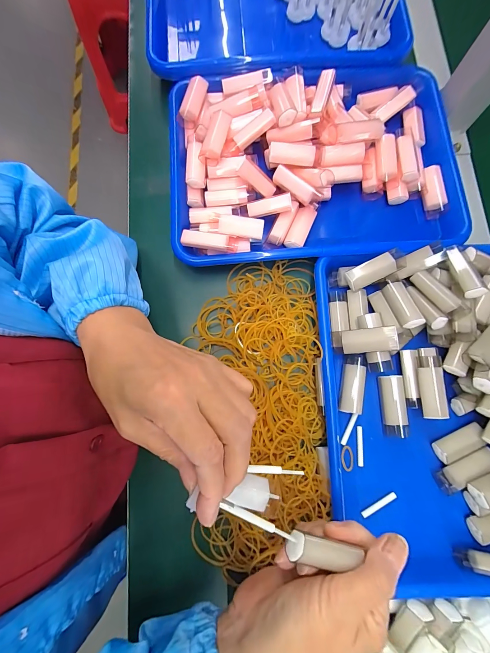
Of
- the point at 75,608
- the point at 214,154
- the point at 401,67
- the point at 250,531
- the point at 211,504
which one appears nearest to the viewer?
the point at 211,504

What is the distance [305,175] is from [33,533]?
0.378 metres

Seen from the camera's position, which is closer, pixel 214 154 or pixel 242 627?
pixel 242 627

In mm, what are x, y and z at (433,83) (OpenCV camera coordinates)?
(227, -292, 334)

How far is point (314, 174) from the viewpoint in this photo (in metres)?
0.301

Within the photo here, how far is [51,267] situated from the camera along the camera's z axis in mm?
208

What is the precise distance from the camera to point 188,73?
341mm

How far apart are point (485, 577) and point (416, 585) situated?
64mm

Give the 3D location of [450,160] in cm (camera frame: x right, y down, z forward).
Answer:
(24.6, -19.9, 33.3)

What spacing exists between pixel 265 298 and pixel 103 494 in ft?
0.781

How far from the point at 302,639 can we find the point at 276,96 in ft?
1.594

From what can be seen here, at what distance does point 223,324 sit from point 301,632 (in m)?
0.245

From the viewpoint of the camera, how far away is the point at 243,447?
16.7 cm

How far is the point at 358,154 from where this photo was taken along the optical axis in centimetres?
31.8

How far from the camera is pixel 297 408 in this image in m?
0.291

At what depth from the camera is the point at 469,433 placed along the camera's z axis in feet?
0.915

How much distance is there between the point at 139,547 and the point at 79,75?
1598mm

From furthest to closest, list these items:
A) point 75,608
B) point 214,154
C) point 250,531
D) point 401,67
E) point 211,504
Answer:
1. point 401,67
2. point 214,154
3. point 250,531
4. point 75,608
5. point 211,504

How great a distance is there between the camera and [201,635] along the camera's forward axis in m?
0.187

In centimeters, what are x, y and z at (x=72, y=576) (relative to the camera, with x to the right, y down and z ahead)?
(-12.0, 17.4, 19.4)

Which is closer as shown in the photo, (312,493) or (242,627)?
(242,627)

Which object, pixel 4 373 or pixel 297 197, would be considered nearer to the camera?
pixel 4 373

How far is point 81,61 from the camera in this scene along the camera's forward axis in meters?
1.068
